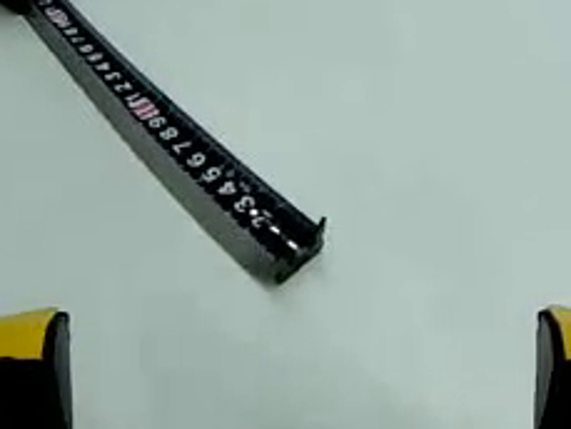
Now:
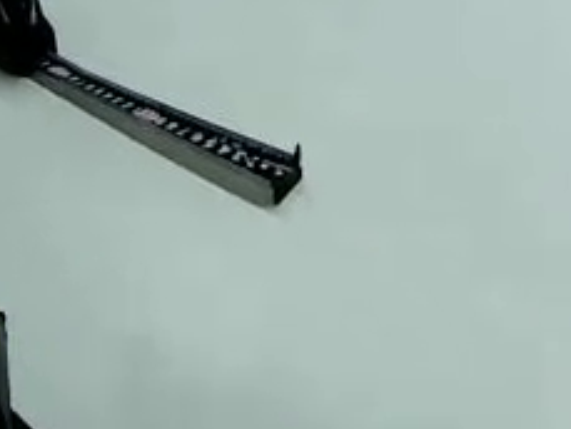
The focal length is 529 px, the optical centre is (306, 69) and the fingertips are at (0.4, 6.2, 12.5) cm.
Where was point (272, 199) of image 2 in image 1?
[275, 276]
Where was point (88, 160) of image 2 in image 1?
[62, 140]
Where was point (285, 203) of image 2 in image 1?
[291, 280]
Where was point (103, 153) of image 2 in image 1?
[82, 135]
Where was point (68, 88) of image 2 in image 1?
[61, 42]
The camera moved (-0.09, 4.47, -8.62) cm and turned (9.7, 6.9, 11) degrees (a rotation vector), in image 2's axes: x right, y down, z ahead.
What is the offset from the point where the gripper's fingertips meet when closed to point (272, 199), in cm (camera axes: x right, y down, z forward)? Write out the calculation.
Match in image 1: (275, 276)
Lens distortion: noticeable, but triangulation still works here
With the camera's turn undone = (275, 276) rotated by (-9.7, -6.9, -11) degrees = (258, 399)
Parallax in y = 399 − 199 = 200 px
Pixels from centre = 399 − 69 = 330 px
Depth = (focal length × move down − pixels from centre × move ahead) / parallax = (529 × 4.47 − 330 × (-8.62)) / 200 = (2364.63 − (-2844.6)) / 200 = 5209.23 / 200 = 26.0 cm
Right of the camera = (x − centre x) × depth / focal length = (272 − 306) × 26.0 / 529 = -1.7 cm
Down from the camera = (y − centre y) × depth / focal length = (199 − 69) × 26.0 / 529 = 6.4 cm
Offset = (right, down, depth) − fingertips = (-1.7, 6.4, 26.0) − (0.4, 6.2, 12.5) = (-2.1, 0.2, 13.5) cm
Would the fingertips close on that exact spot? no
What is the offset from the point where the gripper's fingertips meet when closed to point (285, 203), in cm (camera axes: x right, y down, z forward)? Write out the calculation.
Match in image 1: (291, 280)
Lens distortion: noticeable, but triangulation still works here
With the camera's turn undone = (291, 280) rotated by (-9.7, -6.9, -11) degrees = (277, 399)
Parallax in y = 399 − 203 = 196 px
Pixels from centre = 399 − 69 = 330 px
Depth = (focal length × move down − pixels from centre × move ahead) / parallax = (529 × 4.47 − 330 × (-8.62)) / 196 = (2364.63 − (-2844.6)) / 196 = 5209.23 / 196 = 26.6 cm
Right of the camera ≈ -1.1 cm
Down from the camera ≈ 6.9 cm
Offset = (right, down, depth) − fingertips = (-1.1, 6.9, 26.6) − (0.4, 6.2, 12.5) = (-1.5, 0.7, 14.1) cm
Would the fingertips close on that exact spot? no
